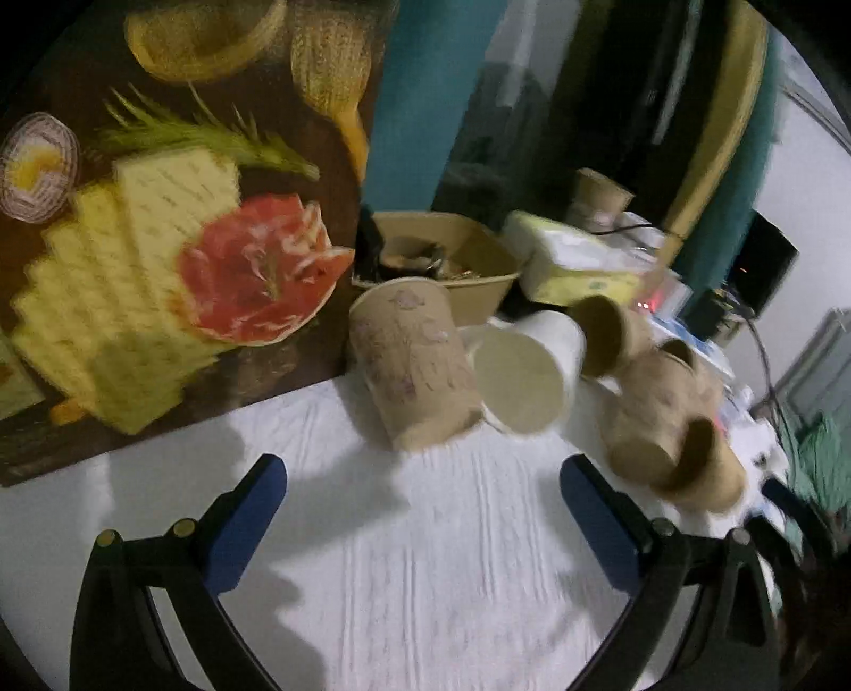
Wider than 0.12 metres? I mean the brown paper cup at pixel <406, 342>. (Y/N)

N

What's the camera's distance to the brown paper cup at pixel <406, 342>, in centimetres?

Roughly 19.6 centimetres from the viewpoint.

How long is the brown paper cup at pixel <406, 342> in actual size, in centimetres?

Around 10.9 centimetres long.

